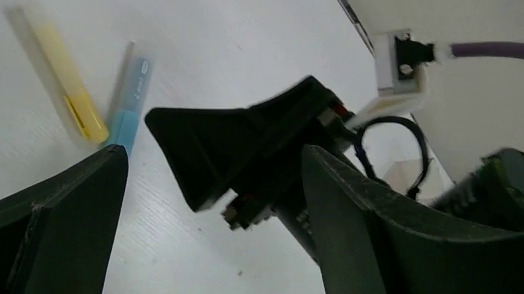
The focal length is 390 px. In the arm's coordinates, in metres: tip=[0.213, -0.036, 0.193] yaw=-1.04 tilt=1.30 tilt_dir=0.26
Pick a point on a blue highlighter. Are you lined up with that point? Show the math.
Blue highlighter: pixel (133, 91)
Going straight down, the gripper lands at: (38, 183)
Error right in the picture ≈ 0.068 m
Error up in the picture ≈ 0.084 m
Picture right, in the arm's axes = (cos(yaw), sin(yaw)) = (cos(-1.04), sin(-1.04)) = (0.506, -0.862)
Picture up, in the arm's axes = (-sin(yaw), cos(yaw)) = (0.862, 0.506)
Move = error right · picture right + error up · picture up = 0.068 · (0.506, -0.862) + 0.084 · (0.862, 0.506) = (0.107, -0.016) m
Target = tip + move = (0.213, -0.036) + (0.107, -0.016) = (0.320, -0.052) m
Distance to move = √(0.107² + (-0.016)²) = 0.108 m
Lined up (within 0.02 m)? 0.108 ≥ 0.02, so no
